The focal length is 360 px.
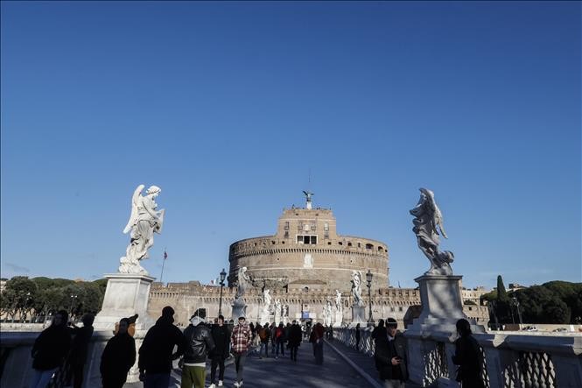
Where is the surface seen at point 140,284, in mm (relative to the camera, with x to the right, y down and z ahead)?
(-3353, 2008, 7914)

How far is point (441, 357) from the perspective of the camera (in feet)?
22.7

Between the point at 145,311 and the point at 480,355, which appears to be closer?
the point at 480,355

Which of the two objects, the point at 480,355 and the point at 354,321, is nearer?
the point at 480,355

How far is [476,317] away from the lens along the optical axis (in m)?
69.9

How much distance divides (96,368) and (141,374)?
181 centimetres

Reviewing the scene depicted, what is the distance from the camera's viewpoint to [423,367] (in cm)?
772

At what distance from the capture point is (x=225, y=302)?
70.4m

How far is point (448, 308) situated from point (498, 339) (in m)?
3.80

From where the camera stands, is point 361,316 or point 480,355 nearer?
point 480,355

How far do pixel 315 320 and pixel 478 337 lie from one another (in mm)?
61288

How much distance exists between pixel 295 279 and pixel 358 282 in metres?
54.7

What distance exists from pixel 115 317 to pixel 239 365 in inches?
121

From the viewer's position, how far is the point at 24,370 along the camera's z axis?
15.2ft

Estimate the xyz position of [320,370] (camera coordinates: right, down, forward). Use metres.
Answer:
(0.96, 5.71, 11.48)

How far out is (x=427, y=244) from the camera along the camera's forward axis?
9.23 meters

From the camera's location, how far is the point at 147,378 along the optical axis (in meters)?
4.89

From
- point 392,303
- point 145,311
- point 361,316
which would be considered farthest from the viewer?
point 392,303

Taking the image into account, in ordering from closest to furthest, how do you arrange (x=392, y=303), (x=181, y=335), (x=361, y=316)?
(x=181, y=335) < (x=361, y=316) < (x=392, y=303)

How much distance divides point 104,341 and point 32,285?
71041 mm

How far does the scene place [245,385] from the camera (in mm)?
8852

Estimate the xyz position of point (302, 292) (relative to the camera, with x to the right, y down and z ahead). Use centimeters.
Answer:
(214, 1861, 6688)

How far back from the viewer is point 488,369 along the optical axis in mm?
4926
